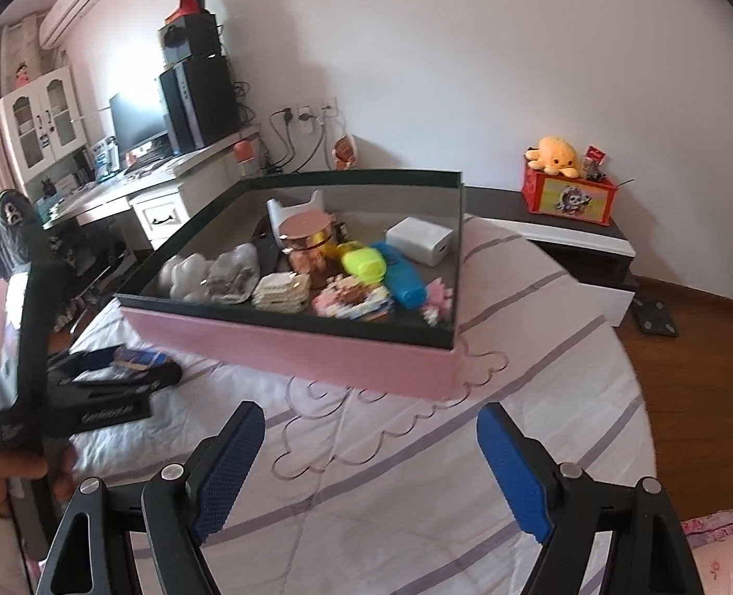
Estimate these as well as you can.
**Distance, point (206,294) to point (377,534)?
A) 22cm B) 6cm C) 12cm**
A

**What's the depth of point (257,295) in this frame?
A) 13cm B) 24cm**
B

**Now determine: point (228,103) or point (310,290), which is farther from the camera?
A) point (228,103) B) point (310,290)**
A

**Guess how far point (206,294) is from the lens.
A) 25cm B) 38cm**
A

**Let me know the depth of point (365,208).
A) 18cm B) 26cm C) 37cm**
C

**At what distance from the camera does point (377,534) appear?
A) 12cm B) 18cm C) 8cm**
A

**Point (228,103) from point (257,295), distance?
A) 249cm B) 123cm**
B

**For the log: distance between point (365,208) and point (365,548)?
A) 10cm B) 34cm C) 19cm**
B

